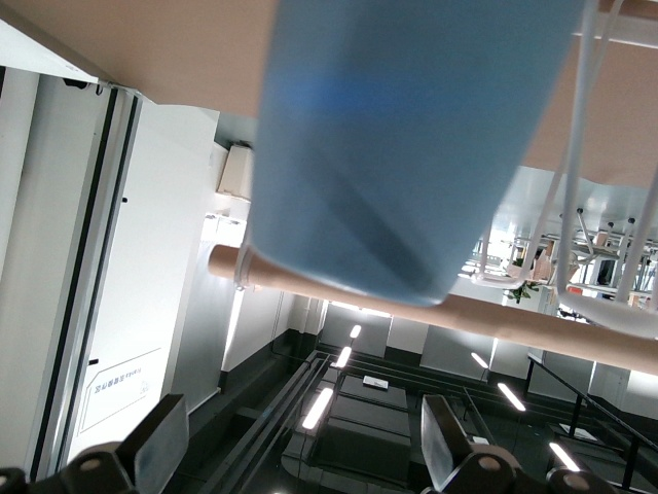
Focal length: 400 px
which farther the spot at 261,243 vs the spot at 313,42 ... spot at 261,243
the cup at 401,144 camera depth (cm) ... 10
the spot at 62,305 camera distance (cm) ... 57
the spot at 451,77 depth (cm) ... 10
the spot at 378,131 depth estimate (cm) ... 10
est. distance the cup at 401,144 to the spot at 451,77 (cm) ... 2
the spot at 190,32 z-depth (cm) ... 33
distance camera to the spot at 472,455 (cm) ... 11
